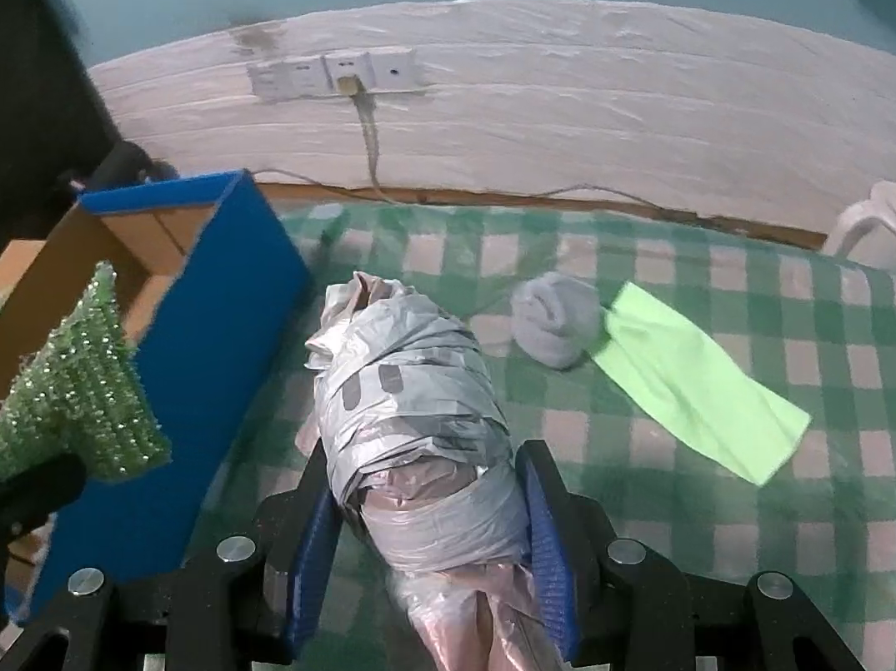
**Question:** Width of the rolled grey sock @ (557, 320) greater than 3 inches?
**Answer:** no

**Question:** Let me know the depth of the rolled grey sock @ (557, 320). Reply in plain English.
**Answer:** Somewhere near 12.5 inches.

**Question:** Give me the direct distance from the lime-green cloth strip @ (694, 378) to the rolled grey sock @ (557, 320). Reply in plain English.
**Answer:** I'd say 4.0 inches.

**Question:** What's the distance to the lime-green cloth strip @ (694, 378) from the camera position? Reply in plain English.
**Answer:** Roughly 12.0 inches.

